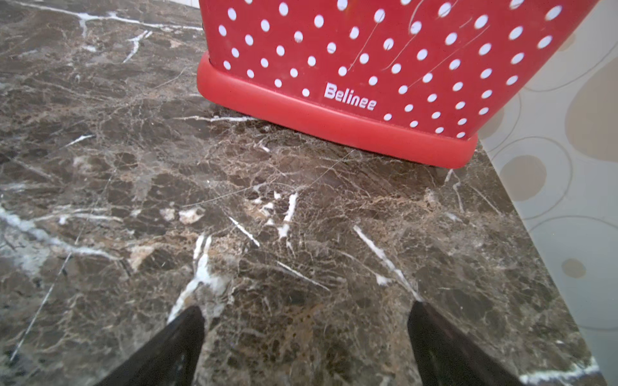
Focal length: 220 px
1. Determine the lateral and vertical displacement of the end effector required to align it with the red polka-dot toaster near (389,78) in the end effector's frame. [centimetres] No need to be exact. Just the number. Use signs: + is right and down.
(6, -9)
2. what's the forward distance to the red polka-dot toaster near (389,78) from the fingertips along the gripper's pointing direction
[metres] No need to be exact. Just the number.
0.12
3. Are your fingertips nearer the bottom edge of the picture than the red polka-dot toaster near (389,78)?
yes
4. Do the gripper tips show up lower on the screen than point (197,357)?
no
